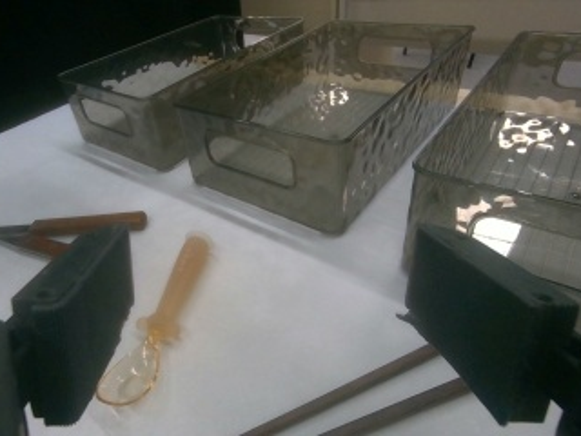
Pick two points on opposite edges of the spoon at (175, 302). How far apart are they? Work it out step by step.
True size ≈ 12.1 cm
Edge pixels: (113, 404), (210, 246)
Size in pixels = √((210 - 113)² + (404 - 246)²) = 185 px
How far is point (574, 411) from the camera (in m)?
0.061
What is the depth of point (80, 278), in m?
0.071
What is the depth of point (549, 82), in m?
0.353
